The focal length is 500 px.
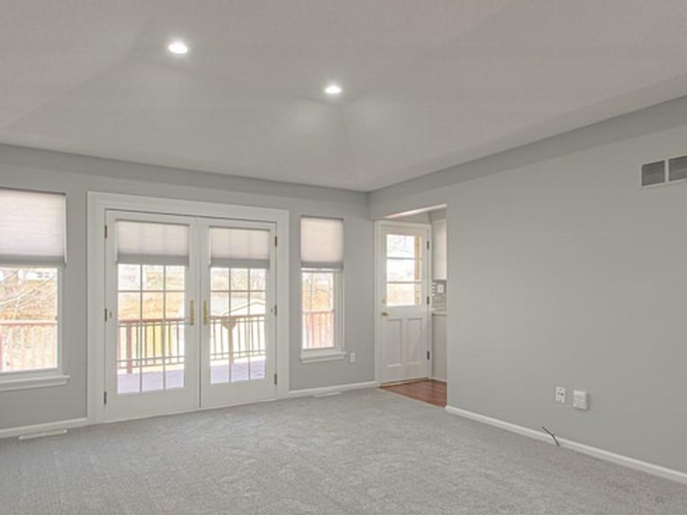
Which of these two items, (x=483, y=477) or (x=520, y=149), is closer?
(x=483, y=477)

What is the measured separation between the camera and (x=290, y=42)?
129 inches

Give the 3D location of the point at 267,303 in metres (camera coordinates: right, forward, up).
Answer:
(-0.87, 5.65, -0.53)

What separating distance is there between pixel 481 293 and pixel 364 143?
1857mm

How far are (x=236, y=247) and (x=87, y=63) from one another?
8.06 ft

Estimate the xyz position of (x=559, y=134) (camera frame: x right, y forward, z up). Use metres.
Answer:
(1.75, 4.15, 0.99)

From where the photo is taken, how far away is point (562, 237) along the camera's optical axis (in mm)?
4127

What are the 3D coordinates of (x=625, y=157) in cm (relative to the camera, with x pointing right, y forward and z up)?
(204, 371, 71)

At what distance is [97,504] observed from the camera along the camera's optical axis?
2.86 m

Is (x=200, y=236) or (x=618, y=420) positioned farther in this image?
(x=200, y=236)

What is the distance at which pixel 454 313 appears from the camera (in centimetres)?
514

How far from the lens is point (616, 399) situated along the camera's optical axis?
368 cm

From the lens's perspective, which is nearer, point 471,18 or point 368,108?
point 471,18

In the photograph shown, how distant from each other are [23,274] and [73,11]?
2.60 metres

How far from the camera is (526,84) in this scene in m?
3.48

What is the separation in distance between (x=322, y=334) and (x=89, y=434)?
109 inches

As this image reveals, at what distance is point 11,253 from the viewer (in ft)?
14.1

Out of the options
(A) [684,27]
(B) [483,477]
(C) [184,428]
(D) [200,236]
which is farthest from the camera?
(D) [200,236]

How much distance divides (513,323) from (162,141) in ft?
11.6

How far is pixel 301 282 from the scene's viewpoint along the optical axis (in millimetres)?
5897

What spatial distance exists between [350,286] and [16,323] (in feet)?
11.7

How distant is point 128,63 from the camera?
3.53 m

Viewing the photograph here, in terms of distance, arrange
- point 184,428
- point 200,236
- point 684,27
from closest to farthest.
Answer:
1. point 684,27
2. point 184,428
3. point 200,236
